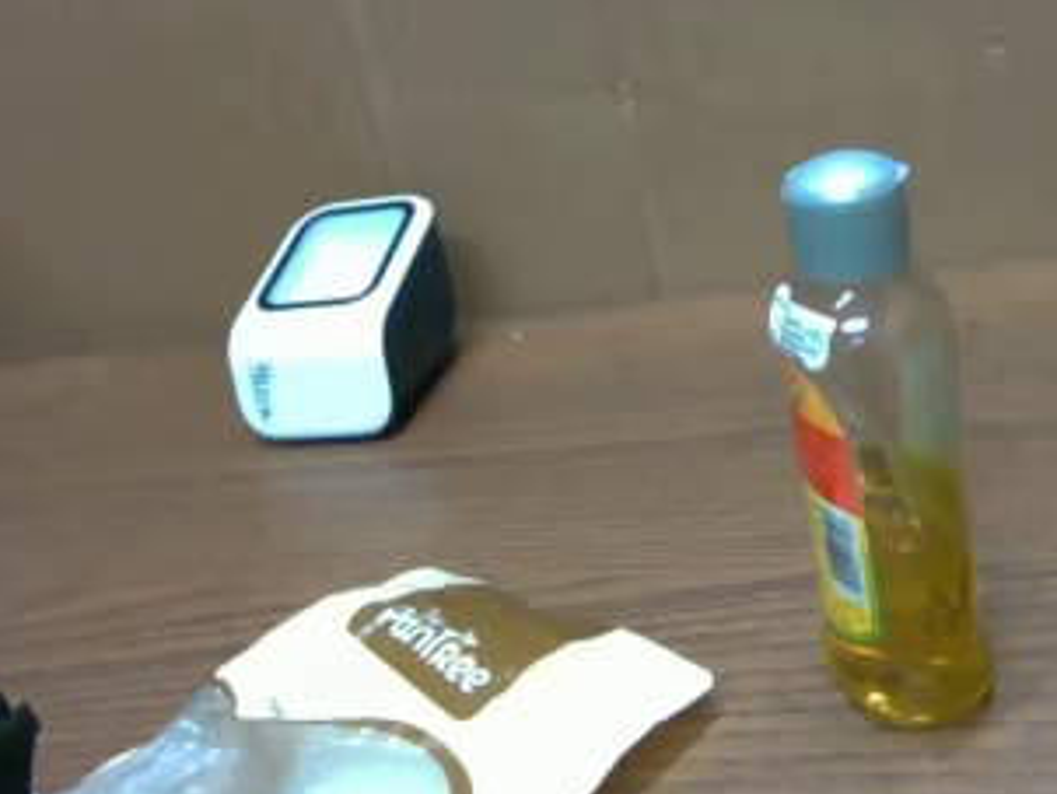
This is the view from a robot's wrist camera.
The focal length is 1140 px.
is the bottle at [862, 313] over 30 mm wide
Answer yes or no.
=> Yes.
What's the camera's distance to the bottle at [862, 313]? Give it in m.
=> It's 0.286 m away.
